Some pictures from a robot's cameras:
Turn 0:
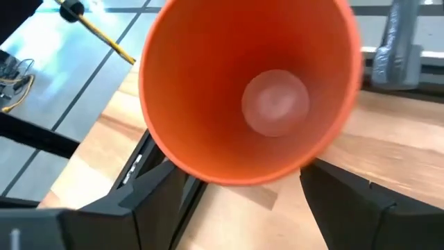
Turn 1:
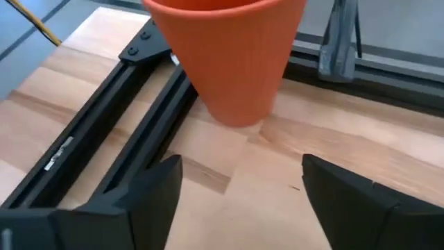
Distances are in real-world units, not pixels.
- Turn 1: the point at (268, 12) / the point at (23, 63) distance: 2122 mm
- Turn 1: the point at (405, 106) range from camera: 163 mm
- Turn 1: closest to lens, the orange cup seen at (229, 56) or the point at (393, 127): the orange cup seen at (229, 56)
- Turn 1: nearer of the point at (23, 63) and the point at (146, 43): the point at (146, 43)
